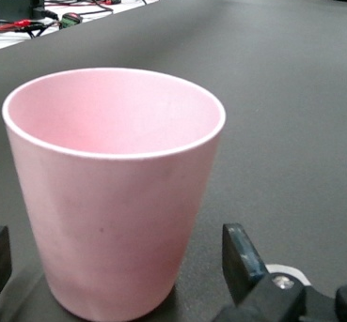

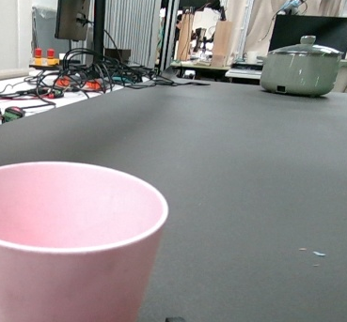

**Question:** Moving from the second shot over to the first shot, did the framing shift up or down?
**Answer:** down

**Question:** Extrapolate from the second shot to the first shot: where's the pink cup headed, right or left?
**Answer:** right

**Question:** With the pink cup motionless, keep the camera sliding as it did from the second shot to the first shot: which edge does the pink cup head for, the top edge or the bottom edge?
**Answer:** the top edge

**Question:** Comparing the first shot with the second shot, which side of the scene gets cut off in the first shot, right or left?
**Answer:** right

